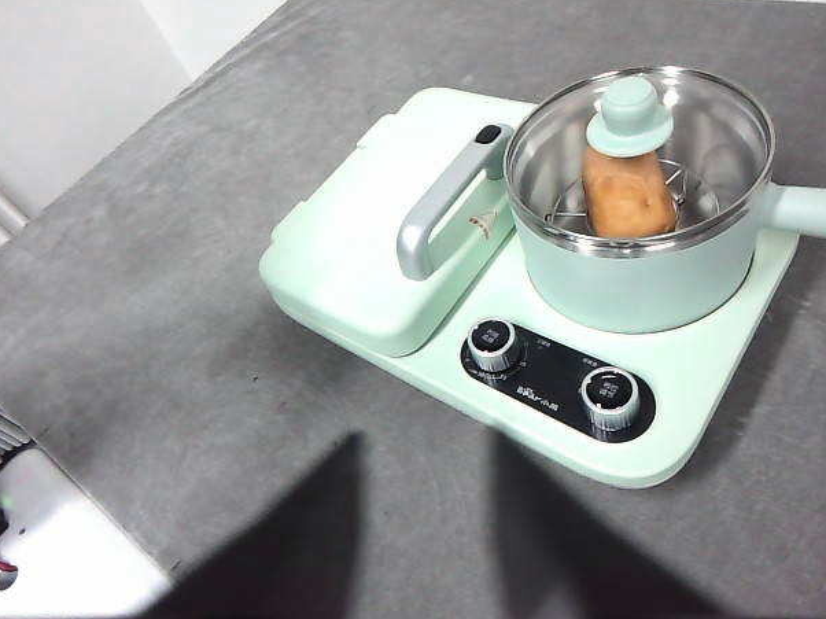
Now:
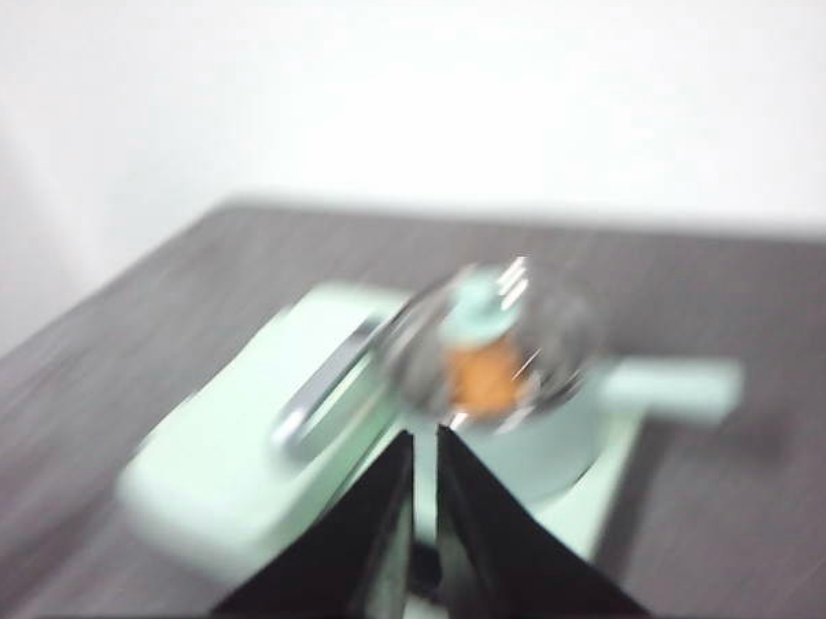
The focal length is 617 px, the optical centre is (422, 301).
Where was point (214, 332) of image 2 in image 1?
[318, 129]
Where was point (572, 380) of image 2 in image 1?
[736, 205]
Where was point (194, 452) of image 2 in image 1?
[314, 256]
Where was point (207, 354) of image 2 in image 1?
[313, 153]
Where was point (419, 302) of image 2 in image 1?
[554, 105]
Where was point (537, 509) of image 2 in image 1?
[667, 335]
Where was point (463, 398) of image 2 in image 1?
[598, 221]
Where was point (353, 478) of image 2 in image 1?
[472, 292]
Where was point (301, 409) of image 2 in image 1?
[422, 221]
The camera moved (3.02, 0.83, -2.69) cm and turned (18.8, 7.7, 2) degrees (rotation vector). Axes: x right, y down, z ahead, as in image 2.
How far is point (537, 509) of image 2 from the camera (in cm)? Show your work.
Same point in image 1: (667, 335)
Lens distortion: small
Corrected for the turn = (667, 335) rotated by (-18.8, -7.7, -2) degrees = (593, 536)
Parallax in x = 593 − 537 = 56 px
Pixels from centre = 593 − 422 = 171 px
Depth = (focal length × move right − pixels from centre × move ahead) / parallax = (617 × 3.02 − 171 × (-2.69)) / 56 = (1863.34 − (-459.99)) / 56 = 2323.33 / 56 = 41.5 cm
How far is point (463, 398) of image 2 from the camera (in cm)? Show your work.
Same point in image 1: (598, 221)
Lens distortion: small
Corrected for the turn = (598, 221) rotated by (-18.8, -7.7, -2) degrees = (513, 421)
Parallax in x = 513 − 463 = 50 px
Pixels from centre = 513 − 422 = 91 px
Depth = (focal length × move right − pixels from centre × move ahead) / parallax = (617 × 3.02 − 91 × (-2.69)) / 50 = (1863.34 − (-244.79)) / 50 = 2108.13 / 50 = 42.2 cm
